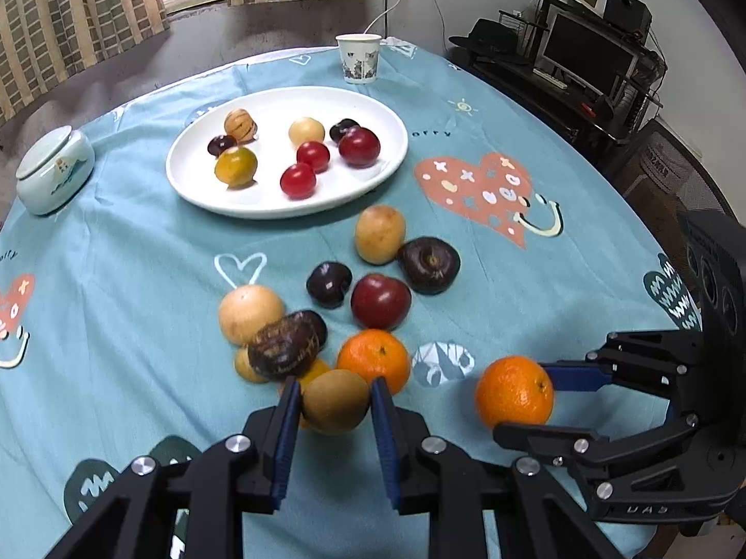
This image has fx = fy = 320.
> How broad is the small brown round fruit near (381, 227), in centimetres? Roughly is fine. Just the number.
4
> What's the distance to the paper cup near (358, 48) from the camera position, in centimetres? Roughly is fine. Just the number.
36
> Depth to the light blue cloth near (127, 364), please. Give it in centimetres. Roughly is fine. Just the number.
20
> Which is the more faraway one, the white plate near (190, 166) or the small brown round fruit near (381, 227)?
white plate
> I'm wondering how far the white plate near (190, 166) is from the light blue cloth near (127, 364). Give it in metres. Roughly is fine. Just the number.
0.21
